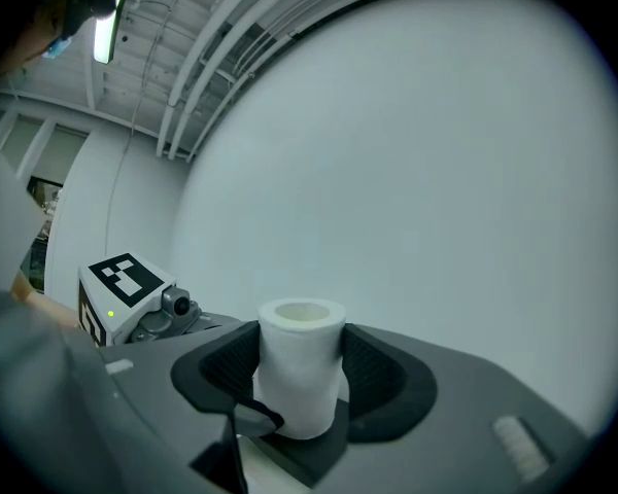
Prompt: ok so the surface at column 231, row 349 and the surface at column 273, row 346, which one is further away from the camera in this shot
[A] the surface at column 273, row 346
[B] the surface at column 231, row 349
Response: [A] the surface at column 273, row 346

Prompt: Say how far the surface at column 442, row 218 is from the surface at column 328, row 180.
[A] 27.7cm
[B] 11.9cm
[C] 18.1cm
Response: [B] 11.9cm

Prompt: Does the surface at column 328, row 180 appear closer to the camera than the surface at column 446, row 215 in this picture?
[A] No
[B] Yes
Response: [A] No

